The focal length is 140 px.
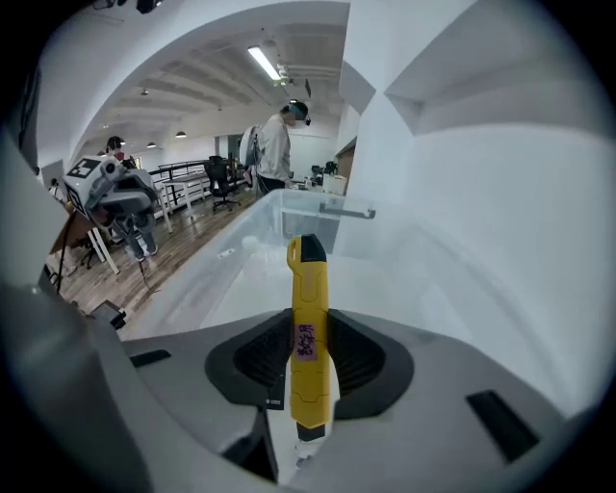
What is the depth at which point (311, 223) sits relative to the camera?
451 millimetres

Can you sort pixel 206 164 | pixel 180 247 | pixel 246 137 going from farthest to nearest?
1. pixel 206 164
2. pixel 180 247
3. pixel 246 137

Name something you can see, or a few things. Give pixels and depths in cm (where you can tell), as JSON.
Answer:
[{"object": "yellow utility knife", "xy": [310, 327], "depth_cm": 9.8}, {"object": "clear plastic box", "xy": [289, 208]}]

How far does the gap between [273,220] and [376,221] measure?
0.316 m

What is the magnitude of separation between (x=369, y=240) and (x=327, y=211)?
0.628 feet

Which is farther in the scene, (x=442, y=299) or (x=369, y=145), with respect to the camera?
(x=369, y=145)

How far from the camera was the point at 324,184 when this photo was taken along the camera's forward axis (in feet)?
5.794

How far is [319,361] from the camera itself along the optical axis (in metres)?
0.092

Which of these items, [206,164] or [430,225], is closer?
[430,225]

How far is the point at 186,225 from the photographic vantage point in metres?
2.141

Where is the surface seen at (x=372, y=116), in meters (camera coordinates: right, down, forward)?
(0.251, -0.520, 0.443)

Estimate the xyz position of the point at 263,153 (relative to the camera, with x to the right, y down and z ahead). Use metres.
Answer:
(-0.444, -0.861, 1.200)

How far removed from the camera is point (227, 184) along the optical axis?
2596 millimetres

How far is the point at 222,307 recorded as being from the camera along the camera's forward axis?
370mm

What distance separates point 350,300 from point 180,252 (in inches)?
85.89

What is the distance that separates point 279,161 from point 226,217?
1.875m

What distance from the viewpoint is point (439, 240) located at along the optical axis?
0.332 metres

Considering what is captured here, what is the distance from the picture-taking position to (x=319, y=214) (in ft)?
1.416
